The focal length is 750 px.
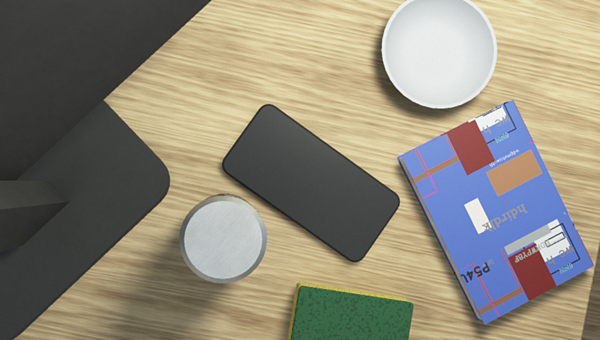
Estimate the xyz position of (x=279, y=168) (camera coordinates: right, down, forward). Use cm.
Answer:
(-1.9, -0.2, 67.9)

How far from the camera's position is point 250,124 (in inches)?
26.67

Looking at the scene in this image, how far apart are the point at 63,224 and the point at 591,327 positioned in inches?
51.30

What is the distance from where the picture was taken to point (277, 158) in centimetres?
67.9

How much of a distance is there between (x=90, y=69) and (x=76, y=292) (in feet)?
0.89

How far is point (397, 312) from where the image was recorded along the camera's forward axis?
662 millimetres

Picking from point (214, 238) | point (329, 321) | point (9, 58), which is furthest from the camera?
point (329, 321)

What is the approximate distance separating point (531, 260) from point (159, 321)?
1.126 ft

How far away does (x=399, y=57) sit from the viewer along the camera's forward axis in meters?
0.69

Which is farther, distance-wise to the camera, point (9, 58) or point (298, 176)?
point (298, 176)

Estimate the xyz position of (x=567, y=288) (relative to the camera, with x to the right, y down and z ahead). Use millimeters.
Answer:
(254, 112, 711)

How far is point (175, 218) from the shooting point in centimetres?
67.8

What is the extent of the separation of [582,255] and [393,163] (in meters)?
0.19

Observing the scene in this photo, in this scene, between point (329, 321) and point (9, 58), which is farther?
point (329, 321)

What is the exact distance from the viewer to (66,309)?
2.190ft

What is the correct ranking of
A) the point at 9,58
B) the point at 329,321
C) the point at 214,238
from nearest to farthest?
1. the point at 9,58
2. the point at 214,238
3. the point at 329,321

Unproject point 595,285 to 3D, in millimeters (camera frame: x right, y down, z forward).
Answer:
(637, 250, 1616)

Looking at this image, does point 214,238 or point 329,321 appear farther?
point 329,321

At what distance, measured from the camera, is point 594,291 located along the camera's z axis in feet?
5.30

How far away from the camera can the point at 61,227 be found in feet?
2.16

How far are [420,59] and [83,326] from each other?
1.282 ft

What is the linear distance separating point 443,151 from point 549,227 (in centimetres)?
12.1

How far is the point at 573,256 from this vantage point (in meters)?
0.69
